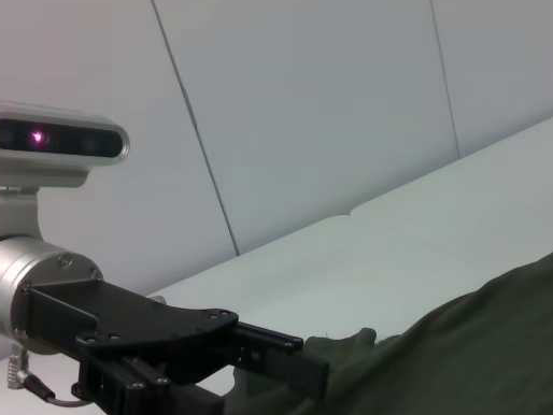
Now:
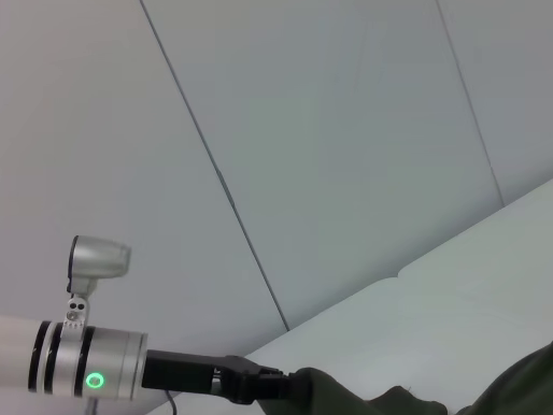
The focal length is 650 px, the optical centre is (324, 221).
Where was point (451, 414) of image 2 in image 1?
[379, 339]
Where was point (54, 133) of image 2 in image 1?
[18, 30]
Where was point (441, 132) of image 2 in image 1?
[409, 79]
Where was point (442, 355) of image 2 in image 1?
[382, 289]
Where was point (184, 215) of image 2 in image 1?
[145, 130]
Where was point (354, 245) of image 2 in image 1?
[311, 180]
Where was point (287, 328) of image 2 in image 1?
[237, 253]
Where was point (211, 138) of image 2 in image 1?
[179, 55]
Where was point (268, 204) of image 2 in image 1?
[230, 130]
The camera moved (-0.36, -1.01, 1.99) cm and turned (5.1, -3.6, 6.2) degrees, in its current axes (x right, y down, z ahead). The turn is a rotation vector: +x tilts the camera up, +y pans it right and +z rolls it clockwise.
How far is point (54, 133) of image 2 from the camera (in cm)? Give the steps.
Match in image 1: (18, 30)
Lens distortion: small
With the camera's turn undone = (18, 30) rotated by (-5.1, 3.6, -6.2) degrees = (57, 126)
Parallax in y = 126 - 133 = -7 px, too small to triangulate
Estimated depth ≈ 72.7 cm
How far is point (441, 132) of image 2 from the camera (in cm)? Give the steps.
Match in image 1: (409, 79)
Lens distortion: small
With the camera's turn undone = (409, 79) rotated by (-5.1, 3.6, -6.2) degrees = (436, 127)
Parallax in x = 436 - 441 = -5 px, too small to triangulate
Estimated depth ≈ 93.0 cm
